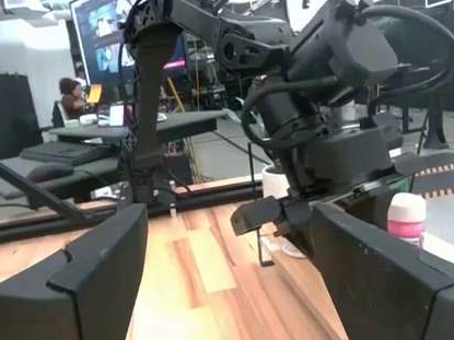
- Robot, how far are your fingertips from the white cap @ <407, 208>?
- 313 mm
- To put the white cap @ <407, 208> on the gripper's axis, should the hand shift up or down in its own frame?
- down
